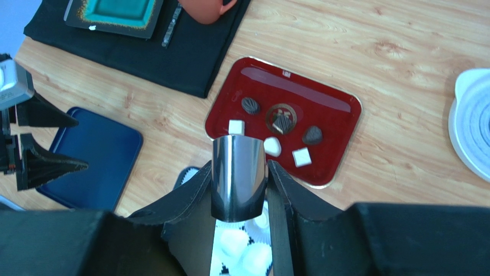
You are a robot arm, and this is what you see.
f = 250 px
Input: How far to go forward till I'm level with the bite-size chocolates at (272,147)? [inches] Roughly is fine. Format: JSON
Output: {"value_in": 7}
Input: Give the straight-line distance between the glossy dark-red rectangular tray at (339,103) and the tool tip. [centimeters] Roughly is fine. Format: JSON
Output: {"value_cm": 33}
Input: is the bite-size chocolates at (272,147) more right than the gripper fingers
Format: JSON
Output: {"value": true}
